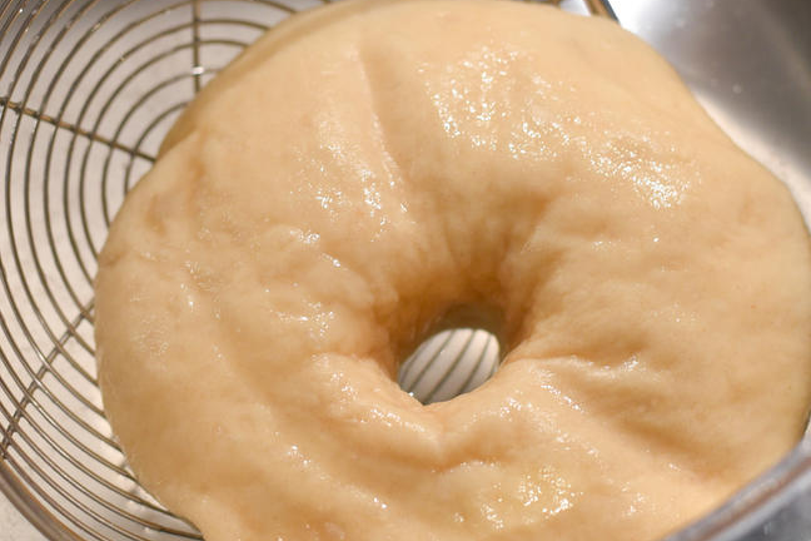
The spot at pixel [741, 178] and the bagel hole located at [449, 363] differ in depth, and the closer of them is the spot at pixel [741, 178].
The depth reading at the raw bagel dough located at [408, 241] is 221 millimetres.
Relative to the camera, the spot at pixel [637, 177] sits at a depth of 219 millimetres.
